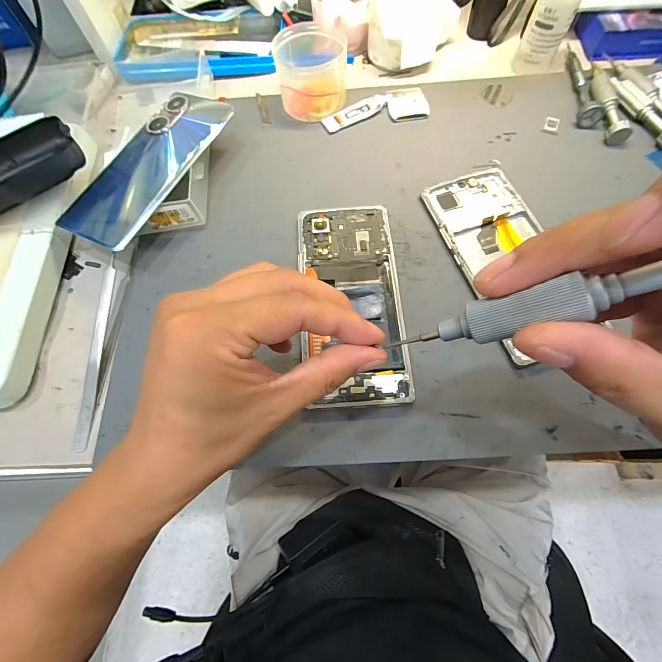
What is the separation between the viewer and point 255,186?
0.960 feet

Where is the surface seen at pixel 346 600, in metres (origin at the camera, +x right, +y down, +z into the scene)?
(0.014, 0.250, 0.308)

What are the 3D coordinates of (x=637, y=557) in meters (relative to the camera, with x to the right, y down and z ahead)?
(0.776, 0.573, 0.842)

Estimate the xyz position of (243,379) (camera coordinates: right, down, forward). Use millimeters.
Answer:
(-33, 18, 125)

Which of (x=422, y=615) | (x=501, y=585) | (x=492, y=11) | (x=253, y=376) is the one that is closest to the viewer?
(x=253, y=376)

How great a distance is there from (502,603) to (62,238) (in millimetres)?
575

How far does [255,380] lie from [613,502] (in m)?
1.254

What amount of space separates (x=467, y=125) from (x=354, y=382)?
0.877 feet

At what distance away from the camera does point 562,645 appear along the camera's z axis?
453mm

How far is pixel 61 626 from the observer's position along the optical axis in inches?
6.53

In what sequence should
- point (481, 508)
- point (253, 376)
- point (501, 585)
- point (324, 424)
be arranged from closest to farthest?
point (253, 376), point (324, 424), point (501, 585), point (481, 508)

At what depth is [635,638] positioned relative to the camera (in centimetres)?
78.3

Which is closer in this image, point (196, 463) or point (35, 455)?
point (196, 463)

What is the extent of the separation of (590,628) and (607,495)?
0.640m

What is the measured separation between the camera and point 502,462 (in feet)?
1.519

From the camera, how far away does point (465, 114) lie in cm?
31.5

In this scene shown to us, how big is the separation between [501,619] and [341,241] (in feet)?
1.448

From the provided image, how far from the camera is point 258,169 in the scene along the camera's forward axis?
0.300m

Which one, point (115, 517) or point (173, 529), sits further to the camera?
point (173, 529)

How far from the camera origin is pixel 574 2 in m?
0.289

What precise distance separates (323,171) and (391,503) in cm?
41.6

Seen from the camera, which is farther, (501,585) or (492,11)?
(501,585)

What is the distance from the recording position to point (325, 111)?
0.316 metres
